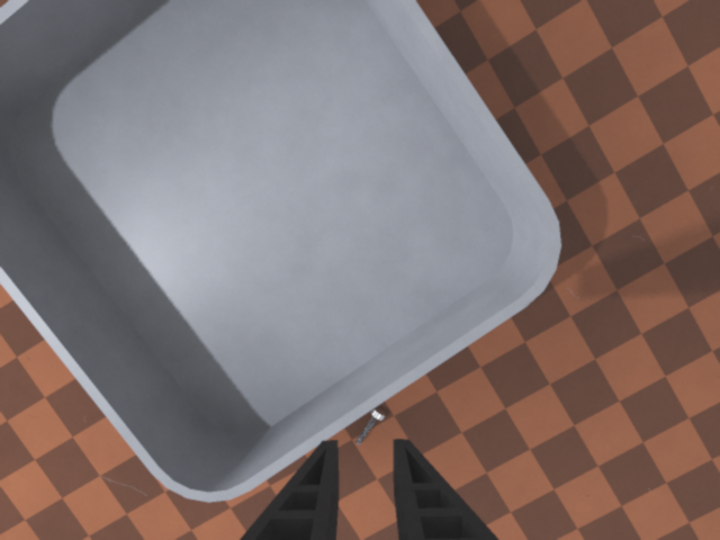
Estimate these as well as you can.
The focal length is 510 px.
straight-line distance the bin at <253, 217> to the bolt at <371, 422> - 16.0 cm
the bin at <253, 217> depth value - 33.9 cm
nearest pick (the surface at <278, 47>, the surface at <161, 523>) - The surface at <278, 47>
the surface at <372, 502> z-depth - 36.6 cm
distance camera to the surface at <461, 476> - 36.0 cm
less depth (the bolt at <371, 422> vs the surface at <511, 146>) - The surface at <511, 146>
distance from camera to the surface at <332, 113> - 32.8 cm
